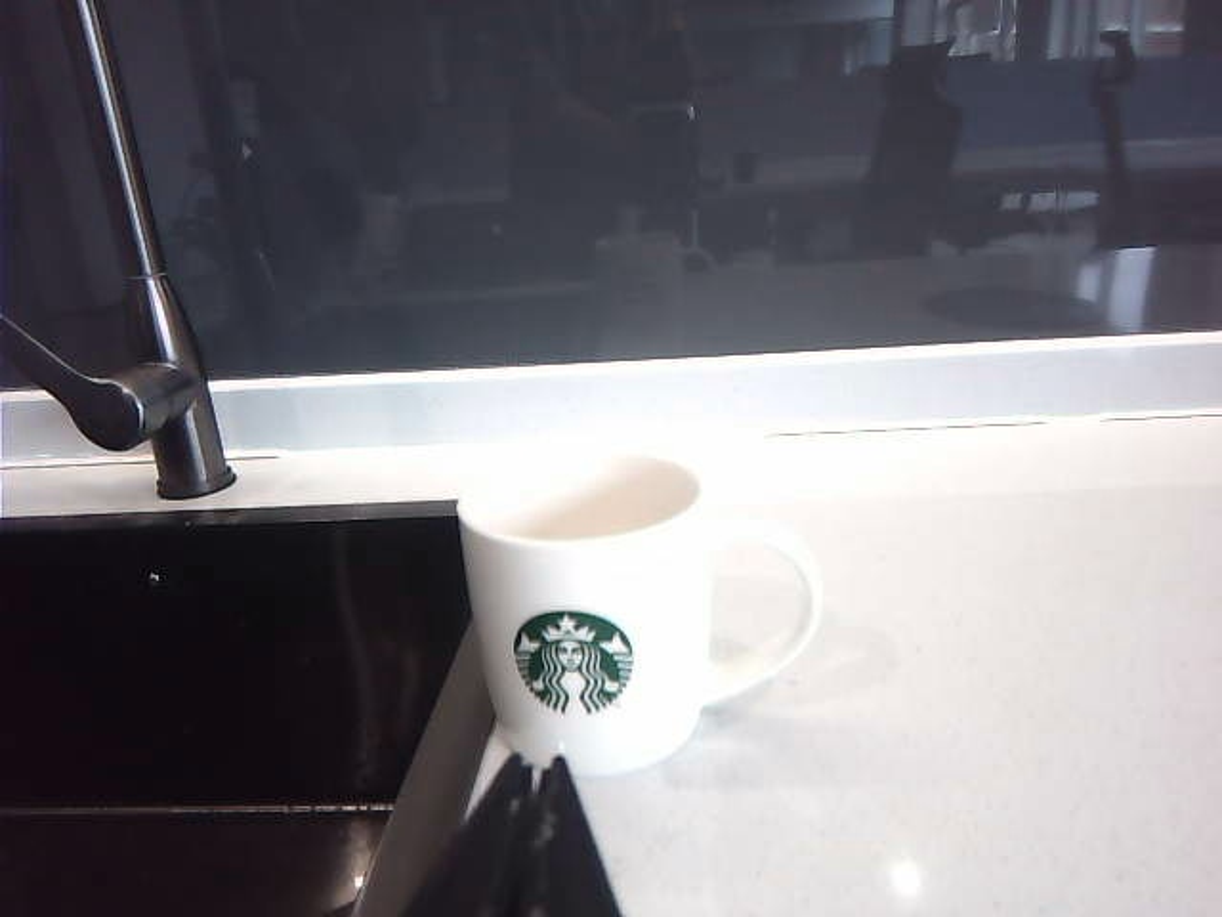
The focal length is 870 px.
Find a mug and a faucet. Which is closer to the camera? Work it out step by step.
Mug: pixel (587, 554), depth ≈ 26.0 cm
Faucet: pixel (159, 400), depth ≈ 52.3 cm
Comparison: 26.0 < 52.3
Closer: mug
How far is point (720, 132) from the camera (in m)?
0.576
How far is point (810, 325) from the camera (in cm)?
61.9
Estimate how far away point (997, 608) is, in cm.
38.0
